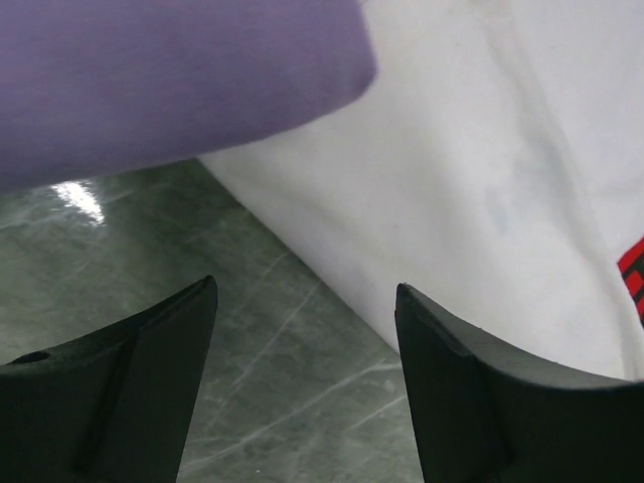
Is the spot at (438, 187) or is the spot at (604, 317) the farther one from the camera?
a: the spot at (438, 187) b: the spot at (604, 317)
b
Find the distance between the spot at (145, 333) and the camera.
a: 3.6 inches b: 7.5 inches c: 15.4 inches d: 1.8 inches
a
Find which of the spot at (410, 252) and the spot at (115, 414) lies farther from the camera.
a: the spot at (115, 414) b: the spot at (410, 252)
b
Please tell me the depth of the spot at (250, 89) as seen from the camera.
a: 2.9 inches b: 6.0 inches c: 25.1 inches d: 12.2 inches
a
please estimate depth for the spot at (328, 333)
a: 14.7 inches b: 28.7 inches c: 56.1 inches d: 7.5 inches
d
